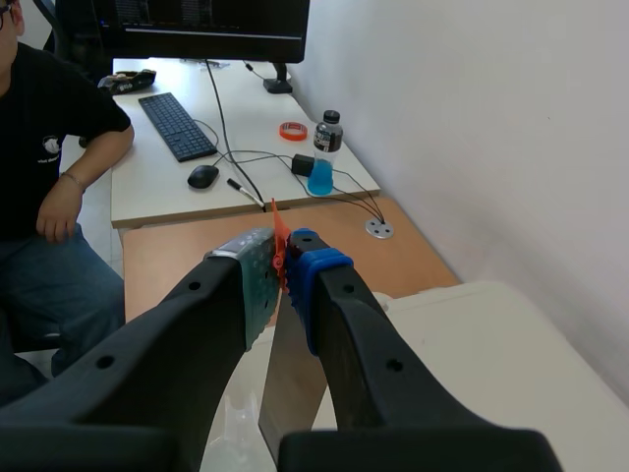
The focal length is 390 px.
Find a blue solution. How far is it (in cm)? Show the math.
Pixel: (319, 181)
Edges: (320, 159), (320, 195)
Size in pixels = 195 - 159 = 36 px
True size ~ 9.4 cm
Depth = focal length * true size / size in pixels = 390 * 9.4 / 36 = 101.8 cm
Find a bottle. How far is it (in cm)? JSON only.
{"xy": [328, 137], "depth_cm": 91.0}
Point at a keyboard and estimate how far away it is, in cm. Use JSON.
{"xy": [187, 142], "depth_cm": 110.1}
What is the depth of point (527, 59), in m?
0.645
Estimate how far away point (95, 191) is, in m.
1.833
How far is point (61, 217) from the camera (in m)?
0.877
